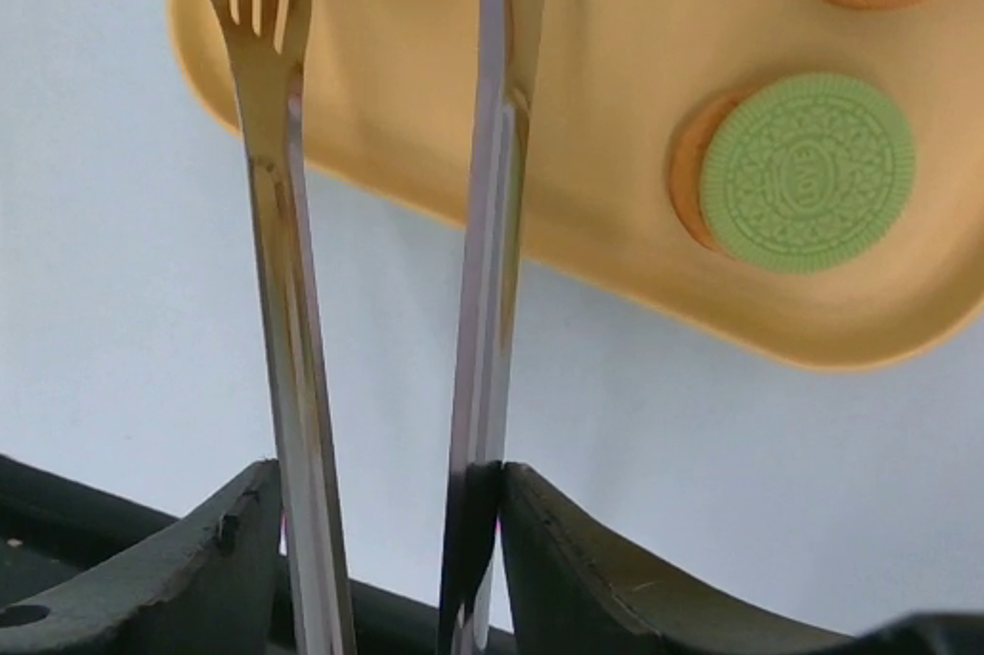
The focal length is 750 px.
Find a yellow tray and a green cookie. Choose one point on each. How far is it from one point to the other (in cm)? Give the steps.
Yellow tray: pixel (665, 20), depth ≈ 17.7 cm
Green cookie: pixel (811, 163), depth ≈ 16.5 cm
Difference in the image plane ≈ 4.7 cm
Depth difference = 17.7 - 16.5 = 1.2 cm
Total distance = sqrt(difference in the image plane^2 + depth difference^2) = sqrt(4.7^2 + 1.2^2) = 4.9 cm
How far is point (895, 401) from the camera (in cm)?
19.3
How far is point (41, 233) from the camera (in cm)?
26.3
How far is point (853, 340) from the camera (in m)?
0.18
